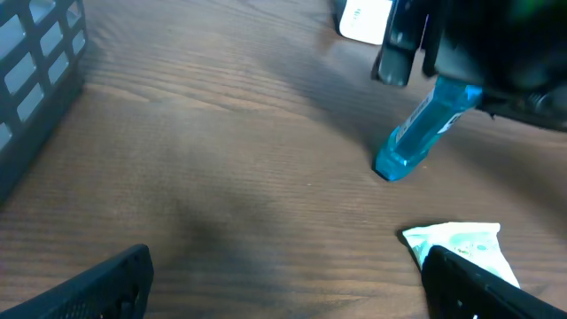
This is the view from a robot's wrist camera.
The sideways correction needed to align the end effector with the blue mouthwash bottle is 118 millimetres right.
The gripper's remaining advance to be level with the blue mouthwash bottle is 127 millimetres.
